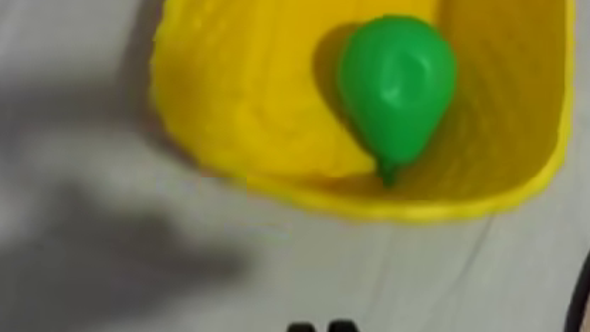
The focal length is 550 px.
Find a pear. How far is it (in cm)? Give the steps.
Location: (396, 83)
Edges: (360, 26), (431, 137)
Span in the image = √((431 − 360)² + (137 − 26)²) = 132 px
Real span ≈ 7.8 cm
Depth = focal length × real span ÷ span in the image = 550 × 7.8 ÷ 132 = 32.5 cm
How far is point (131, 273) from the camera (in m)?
0.319
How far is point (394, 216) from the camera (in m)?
0.224
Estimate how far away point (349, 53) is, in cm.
30.8
